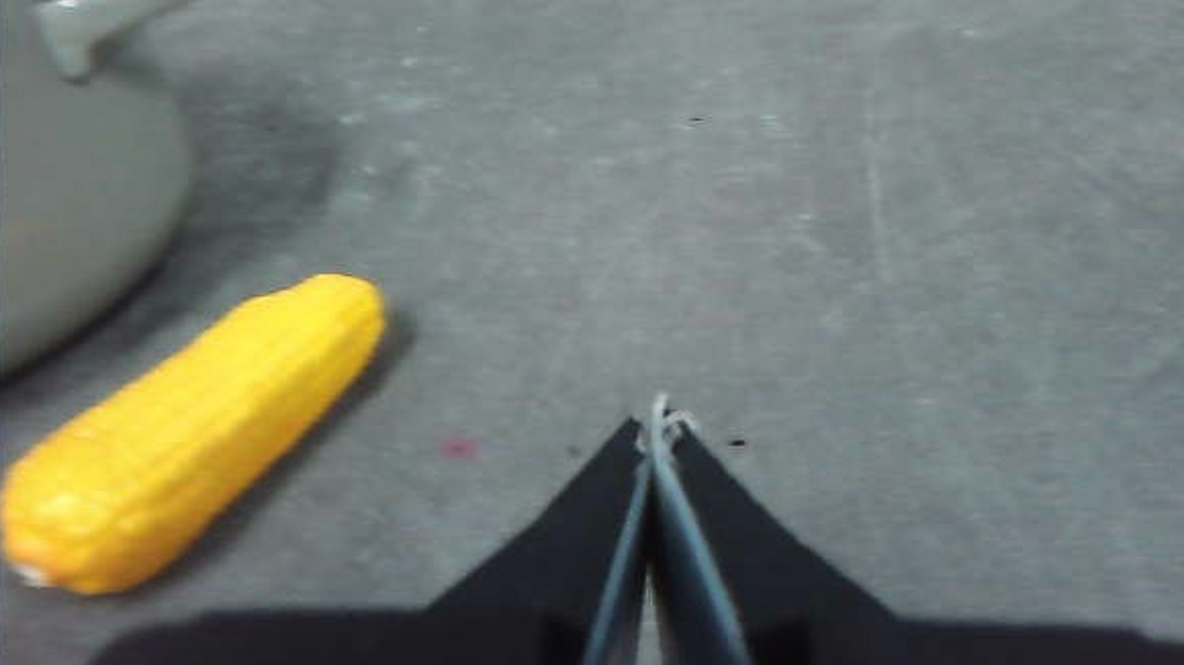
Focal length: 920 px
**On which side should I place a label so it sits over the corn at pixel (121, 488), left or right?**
left

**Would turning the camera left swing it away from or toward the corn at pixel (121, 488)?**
toward

